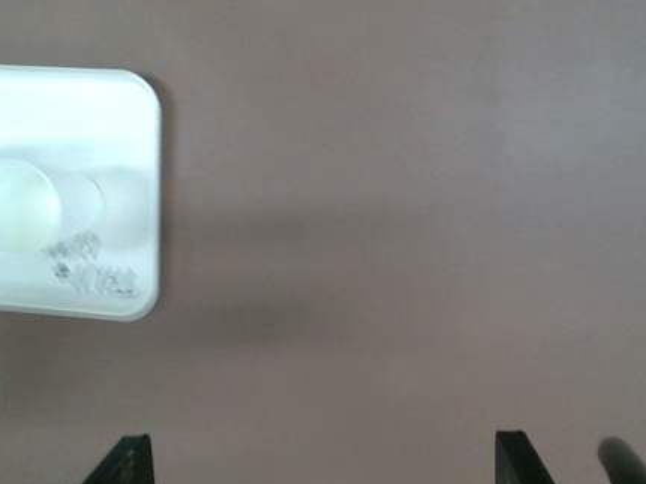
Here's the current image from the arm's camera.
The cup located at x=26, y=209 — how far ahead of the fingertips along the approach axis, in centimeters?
30 centimeters
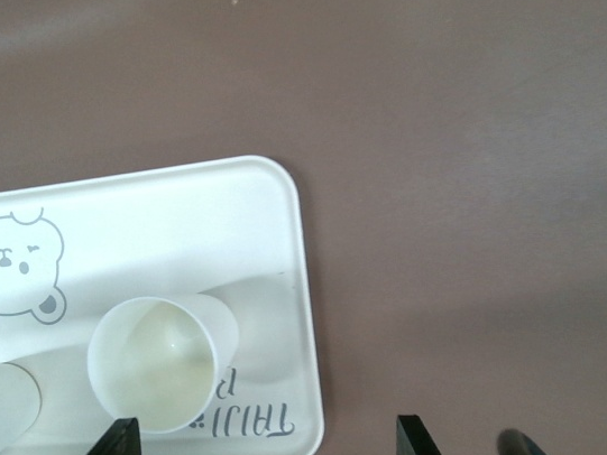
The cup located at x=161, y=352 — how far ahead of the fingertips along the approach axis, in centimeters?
15 centimeters
